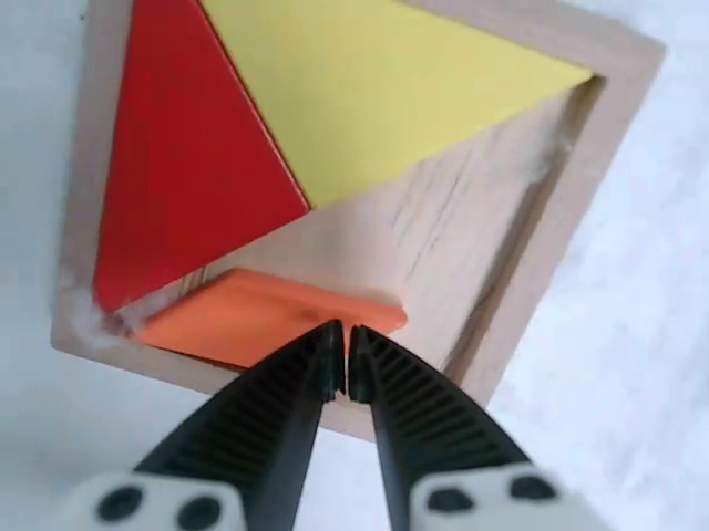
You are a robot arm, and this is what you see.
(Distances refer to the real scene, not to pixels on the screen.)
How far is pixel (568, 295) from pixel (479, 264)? 3.1 centimeters.
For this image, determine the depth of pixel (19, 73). 13.1 centimeters.
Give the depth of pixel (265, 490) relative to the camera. 7.8 centimeters.
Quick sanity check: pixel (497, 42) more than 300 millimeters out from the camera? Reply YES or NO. NO.
